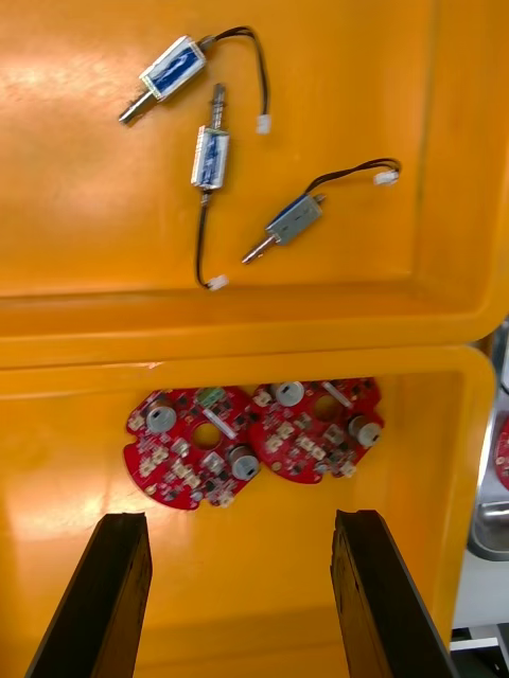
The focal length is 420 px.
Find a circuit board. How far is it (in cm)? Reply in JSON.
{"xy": [296, 441], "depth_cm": 27.1}
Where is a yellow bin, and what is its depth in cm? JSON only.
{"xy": [260, 583], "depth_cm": 31.9}
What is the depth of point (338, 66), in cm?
22.4
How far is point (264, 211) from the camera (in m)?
0.243
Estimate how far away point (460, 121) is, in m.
0.211
